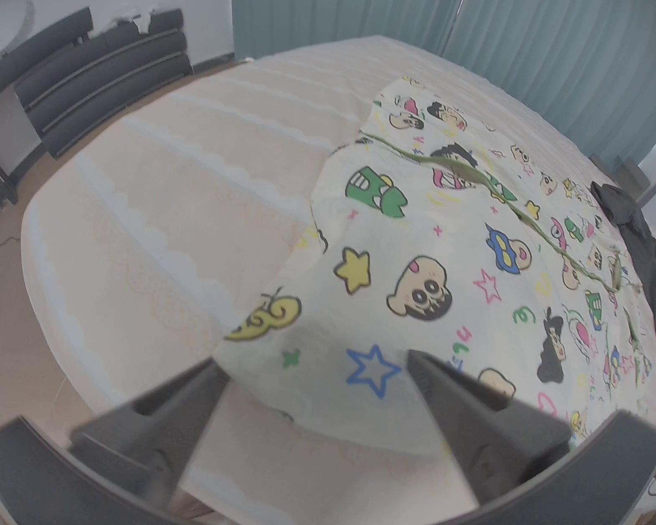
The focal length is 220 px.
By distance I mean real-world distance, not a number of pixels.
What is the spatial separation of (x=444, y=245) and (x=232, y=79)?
0.375 meters

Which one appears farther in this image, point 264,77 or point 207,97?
point 264,77

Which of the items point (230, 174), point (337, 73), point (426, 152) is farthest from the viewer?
point (337, 73)

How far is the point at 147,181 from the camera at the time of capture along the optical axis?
0.439ft

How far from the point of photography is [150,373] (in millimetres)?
84

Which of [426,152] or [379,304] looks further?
[426,152]

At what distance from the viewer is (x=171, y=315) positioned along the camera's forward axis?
0.097 m

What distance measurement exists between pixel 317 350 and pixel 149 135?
0.258m

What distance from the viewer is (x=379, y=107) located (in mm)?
240

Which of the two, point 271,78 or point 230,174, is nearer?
point 230,174

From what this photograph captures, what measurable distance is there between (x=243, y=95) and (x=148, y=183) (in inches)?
7.12

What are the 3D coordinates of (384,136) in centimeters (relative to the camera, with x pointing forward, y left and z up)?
(20.1, -6.0, 13.0)

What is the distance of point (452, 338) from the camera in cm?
11.0

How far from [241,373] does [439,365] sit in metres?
0.085

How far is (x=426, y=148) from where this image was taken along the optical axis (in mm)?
204

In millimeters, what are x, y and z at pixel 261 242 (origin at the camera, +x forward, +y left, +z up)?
(125, 40, 12)

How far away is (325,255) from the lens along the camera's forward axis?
4.68 inches

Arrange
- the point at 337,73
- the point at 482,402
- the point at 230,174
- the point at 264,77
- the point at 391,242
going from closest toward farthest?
the point at 482,402
the point at 391,242
the point at 230,174
the point at 264,77
the point at 337,73

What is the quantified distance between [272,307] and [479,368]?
0.406 ft

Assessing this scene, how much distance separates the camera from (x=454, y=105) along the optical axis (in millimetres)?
327

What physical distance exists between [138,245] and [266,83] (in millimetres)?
288

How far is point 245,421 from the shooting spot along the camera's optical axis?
0.084m

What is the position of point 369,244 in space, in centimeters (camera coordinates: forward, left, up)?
(12.1, -2.3, 1.0)
